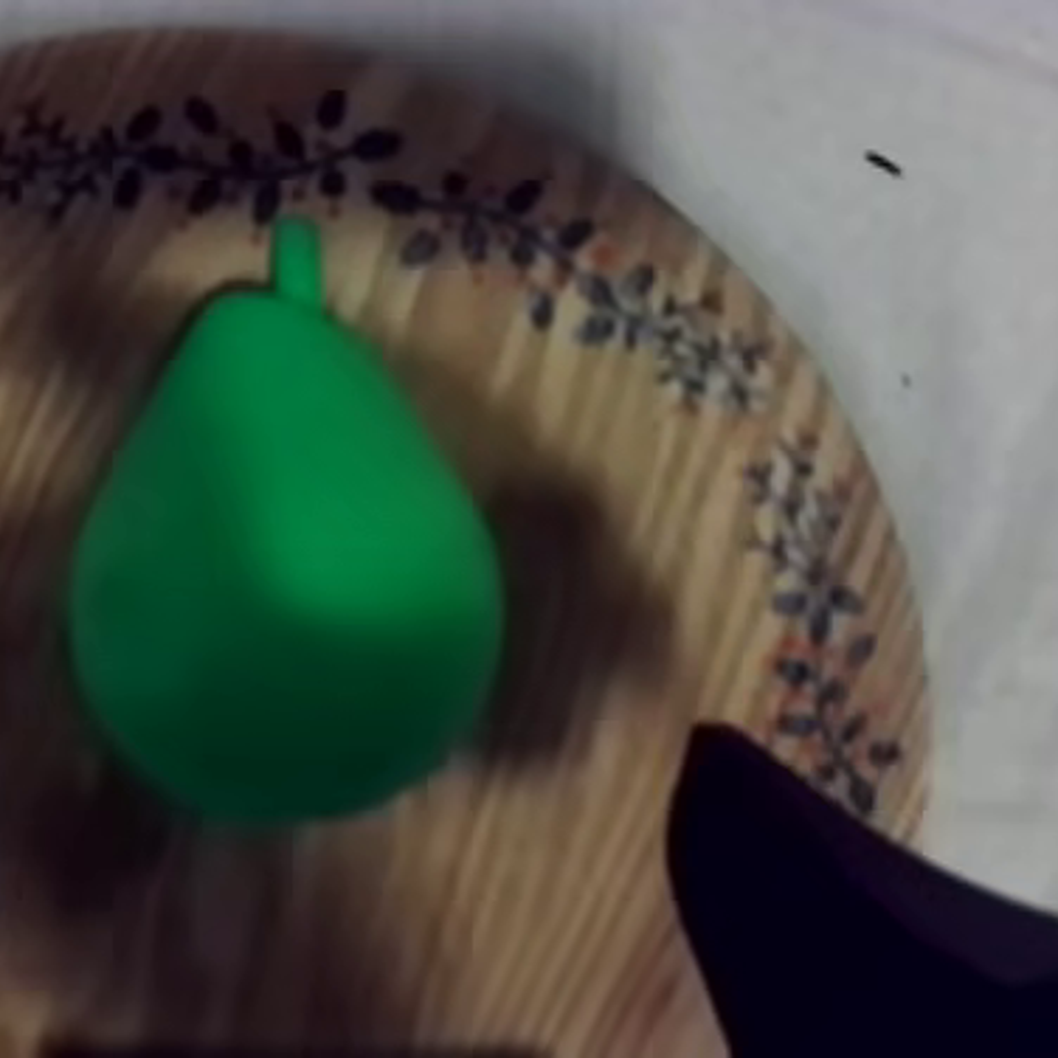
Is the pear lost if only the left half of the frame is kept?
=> no
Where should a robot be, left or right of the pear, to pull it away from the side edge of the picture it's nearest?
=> right
